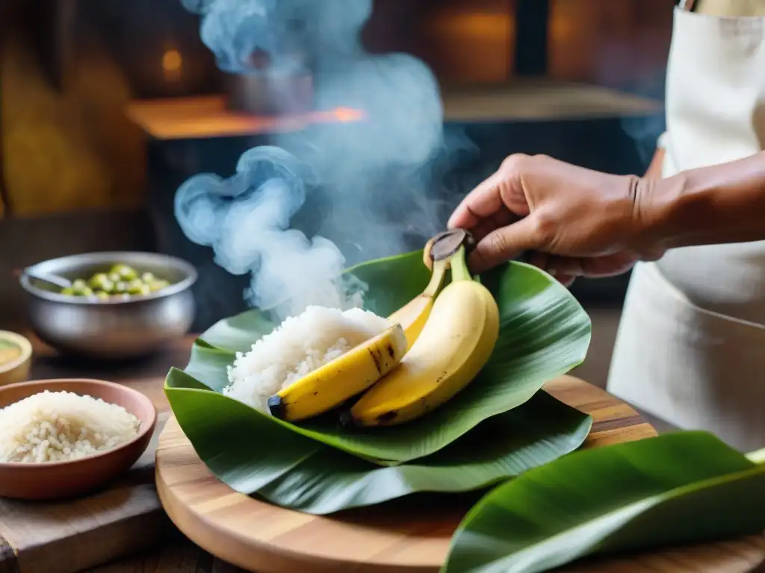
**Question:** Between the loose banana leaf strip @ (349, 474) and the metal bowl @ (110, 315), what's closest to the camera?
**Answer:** loose banana leaf strip

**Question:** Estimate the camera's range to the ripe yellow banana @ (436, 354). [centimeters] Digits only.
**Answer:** 102.1

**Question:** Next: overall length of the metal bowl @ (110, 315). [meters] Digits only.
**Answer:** 0.156

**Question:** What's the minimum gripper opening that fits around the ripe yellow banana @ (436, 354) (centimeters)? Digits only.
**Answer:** 5.1

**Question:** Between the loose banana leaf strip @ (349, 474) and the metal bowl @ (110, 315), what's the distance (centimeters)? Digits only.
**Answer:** 39.4

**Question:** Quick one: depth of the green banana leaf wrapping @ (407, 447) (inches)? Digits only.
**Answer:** 38.2

